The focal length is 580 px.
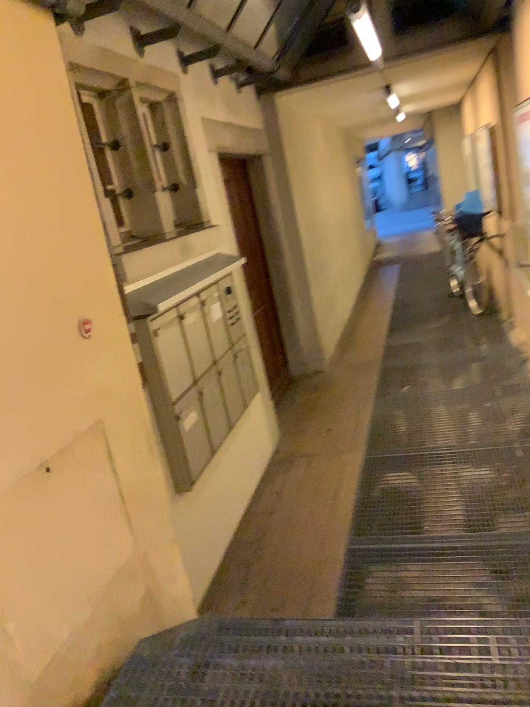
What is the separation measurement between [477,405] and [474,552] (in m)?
1.70

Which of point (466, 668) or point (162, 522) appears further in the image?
point (162, 522)

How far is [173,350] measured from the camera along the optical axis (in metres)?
2.70

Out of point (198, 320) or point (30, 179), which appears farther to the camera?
point (198, 320)

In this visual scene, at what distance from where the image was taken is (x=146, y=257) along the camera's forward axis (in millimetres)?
2730

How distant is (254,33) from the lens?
3.52 m

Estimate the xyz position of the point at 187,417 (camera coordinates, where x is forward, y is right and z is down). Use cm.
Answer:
(279, -36, 34)

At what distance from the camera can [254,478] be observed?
12.2ft

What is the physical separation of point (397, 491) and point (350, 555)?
630 millimetres

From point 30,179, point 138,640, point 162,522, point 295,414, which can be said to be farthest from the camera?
point 295,414

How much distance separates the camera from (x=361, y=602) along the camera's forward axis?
2359 millimetres

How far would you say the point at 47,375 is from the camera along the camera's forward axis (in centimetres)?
172

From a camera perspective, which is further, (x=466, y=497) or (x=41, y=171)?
(x=466, y=497)

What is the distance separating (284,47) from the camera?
14.1 feet

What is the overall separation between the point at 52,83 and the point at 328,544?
2.41 meters

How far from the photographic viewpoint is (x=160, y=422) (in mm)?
2512

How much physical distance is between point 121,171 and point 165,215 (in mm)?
336

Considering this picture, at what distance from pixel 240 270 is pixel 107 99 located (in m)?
1.23

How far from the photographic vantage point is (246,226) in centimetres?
493

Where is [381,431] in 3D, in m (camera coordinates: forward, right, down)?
(4.22, 0.85, 0.61)

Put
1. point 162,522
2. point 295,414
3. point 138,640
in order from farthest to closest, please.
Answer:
point 295,414 > point 162,522 > point 138,640

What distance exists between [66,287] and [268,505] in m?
2.09

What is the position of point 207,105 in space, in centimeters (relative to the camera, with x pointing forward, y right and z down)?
(380, -37, -157)
